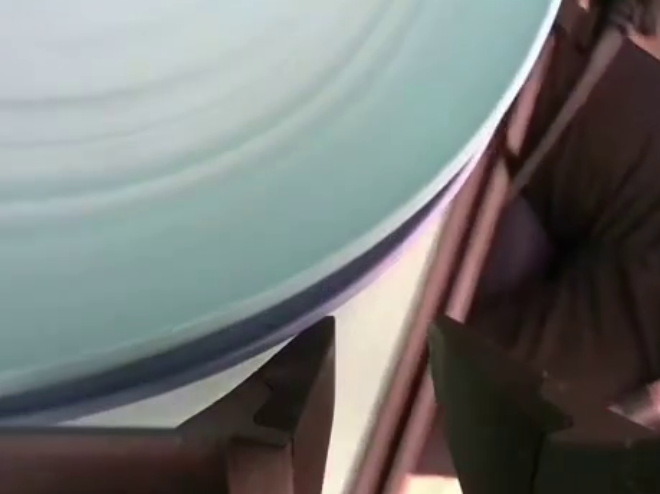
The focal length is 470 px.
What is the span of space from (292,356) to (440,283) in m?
0.096

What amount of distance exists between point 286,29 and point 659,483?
138 millimetres

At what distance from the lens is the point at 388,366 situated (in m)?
0.153

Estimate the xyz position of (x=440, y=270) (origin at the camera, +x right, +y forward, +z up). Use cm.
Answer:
(3.9, 16.5, -0.8)

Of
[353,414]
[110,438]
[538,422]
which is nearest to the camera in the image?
[110,438]

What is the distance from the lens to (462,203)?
167mm

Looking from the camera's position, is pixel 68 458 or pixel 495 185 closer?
pixel 68 458

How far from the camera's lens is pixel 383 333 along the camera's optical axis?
153 millimetres

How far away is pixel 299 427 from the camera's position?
0.200 ft

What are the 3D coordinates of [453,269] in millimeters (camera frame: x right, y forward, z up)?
(45, 168, -8)

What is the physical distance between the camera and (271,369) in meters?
0.076

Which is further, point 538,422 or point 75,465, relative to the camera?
point 538,422

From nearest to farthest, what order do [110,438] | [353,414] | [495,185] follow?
[110,438], [353,414], [495,185]

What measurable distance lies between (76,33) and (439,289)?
0.428ft

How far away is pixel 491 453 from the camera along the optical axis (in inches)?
2.85

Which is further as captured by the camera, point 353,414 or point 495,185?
point 495,185

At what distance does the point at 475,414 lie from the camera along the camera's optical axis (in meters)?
0.078

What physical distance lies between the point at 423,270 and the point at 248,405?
0.354ft

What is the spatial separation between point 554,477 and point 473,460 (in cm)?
2.6

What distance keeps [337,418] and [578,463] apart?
9.9 cm

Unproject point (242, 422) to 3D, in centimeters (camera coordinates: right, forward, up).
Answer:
(-1.1, 5.8, -2.2)

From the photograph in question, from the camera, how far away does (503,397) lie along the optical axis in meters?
0.068

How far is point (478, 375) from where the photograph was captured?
7.6 centimetres
